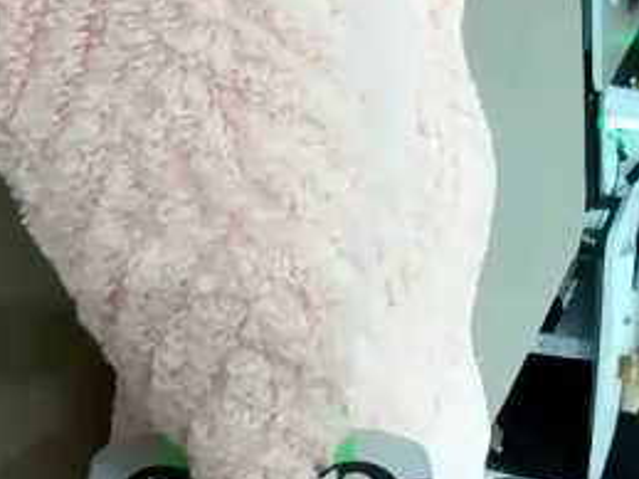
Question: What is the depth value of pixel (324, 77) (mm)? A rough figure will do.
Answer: approx. 105 mm

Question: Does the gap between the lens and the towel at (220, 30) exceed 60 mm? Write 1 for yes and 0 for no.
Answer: 1

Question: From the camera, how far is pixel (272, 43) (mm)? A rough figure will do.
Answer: approx. 102 mm

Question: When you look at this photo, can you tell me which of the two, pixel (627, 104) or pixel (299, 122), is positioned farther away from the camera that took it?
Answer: pixel (627, 104)

